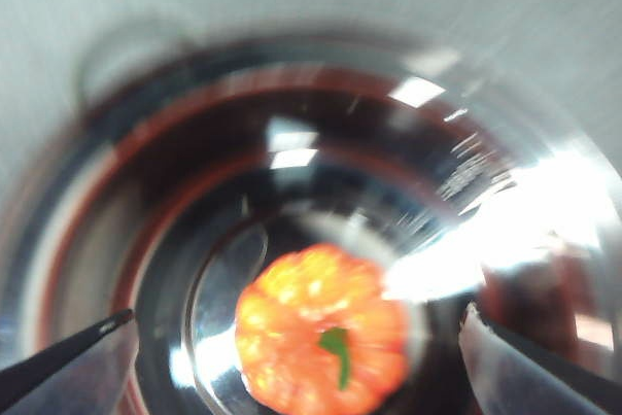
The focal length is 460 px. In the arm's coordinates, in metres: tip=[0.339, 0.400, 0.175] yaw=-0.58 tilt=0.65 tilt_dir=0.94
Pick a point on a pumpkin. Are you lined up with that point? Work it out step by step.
Pumpkin: pixel (321, 334)
Where the gripper would land if lowered straight down: (293, 334)
Offset right in the image ≈ 0.012 m
Offset up in the image ≈ 0.000 m
Image right, in the arm's axes = (cos(yaw), sin(yaw)) = (cos(-0.58), sin(-0.58)) = (0.836, -0.548)
Image up, in the arm's axes = (-sin(yaw), cos(yaw)) = (0.548, 0.836)
Move = offset right * image right + offset up * image up = 0.012 * (0.836, -0.548) + 0.000 * (0.548, 0.836) = (0.010, -0.007) m
Goal = tip + move = (0.339, 0.400) + (0.010, -0.007) = (0.349, 0.393) m
Length of the move = sqrt(0.010^2 + (-0.007)^2) = 0.012 m
Lined up (within 0.02 m)? 0.012 < 0.02, so yes
